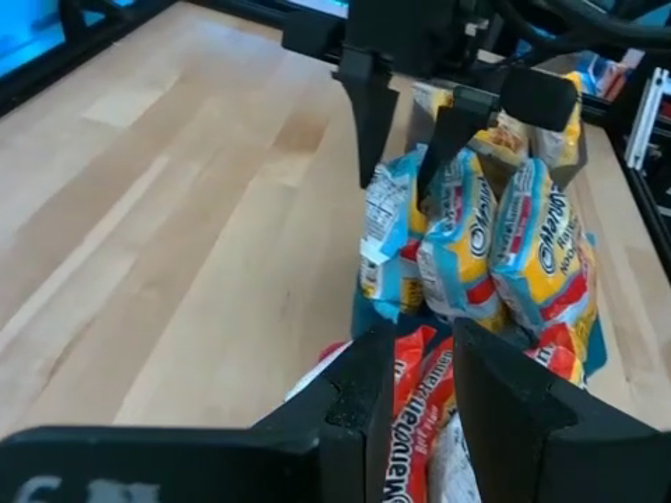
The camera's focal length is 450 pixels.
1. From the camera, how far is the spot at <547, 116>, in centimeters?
approx. 23.8cm
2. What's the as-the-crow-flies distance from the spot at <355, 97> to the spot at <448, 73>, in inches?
approx. 2.3in
